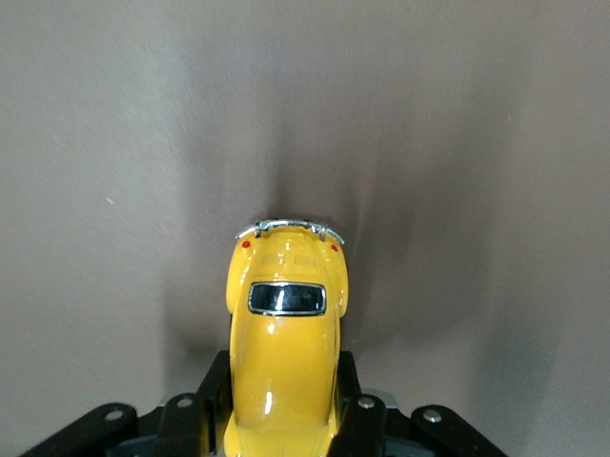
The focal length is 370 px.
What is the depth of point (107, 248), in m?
0.150
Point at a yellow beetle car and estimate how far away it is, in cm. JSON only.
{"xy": [287, 281], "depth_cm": 12.6}
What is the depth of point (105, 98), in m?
0.138
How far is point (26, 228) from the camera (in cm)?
14.5
